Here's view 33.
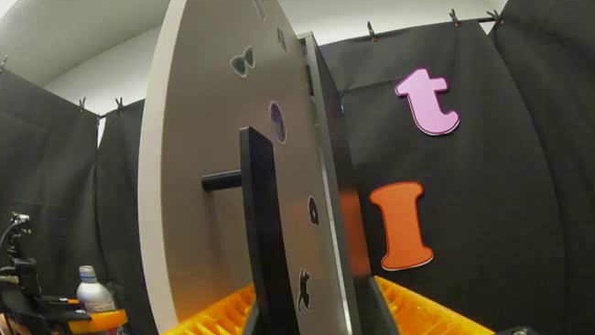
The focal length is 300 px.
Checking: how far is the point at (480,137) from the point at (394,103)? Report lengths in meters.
0.297
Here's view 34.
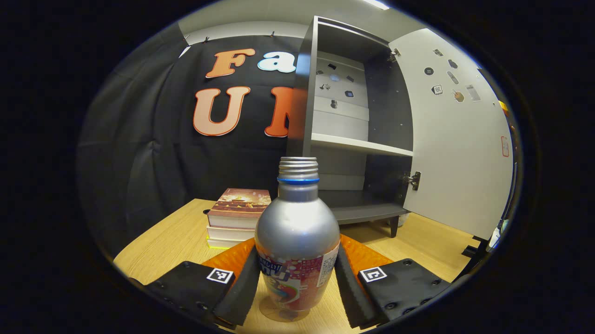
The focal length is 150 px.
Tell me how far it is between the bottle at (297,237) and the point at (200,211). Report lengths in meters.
0.591
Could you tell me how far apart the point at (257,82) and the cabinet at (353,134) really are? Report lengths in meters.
0.573
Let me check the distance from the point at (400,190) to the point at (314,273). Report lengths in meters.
0.472
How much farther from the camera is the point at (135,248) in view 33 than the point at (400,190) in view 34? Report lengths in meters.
0.456
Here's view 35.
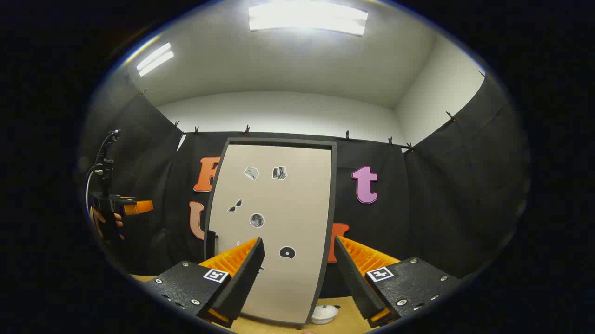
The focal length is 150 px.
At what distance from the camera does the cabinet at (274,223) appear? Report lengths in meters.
0.413
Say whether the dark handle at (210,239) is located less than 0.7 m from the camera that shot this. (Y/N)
Y
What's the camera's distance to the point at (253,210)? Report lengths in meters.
0.426
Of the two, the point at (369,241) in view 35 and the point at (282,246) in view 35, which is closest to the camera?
point at (282,246) in view 35
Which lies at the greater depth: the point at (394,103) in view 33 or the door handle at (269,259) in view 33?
point at (394,103) in view 33
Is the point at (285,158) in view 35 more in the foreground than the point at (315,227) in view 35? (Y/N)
N
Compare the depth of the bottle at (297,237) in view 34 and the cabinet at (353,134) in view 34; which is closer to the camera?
bottle
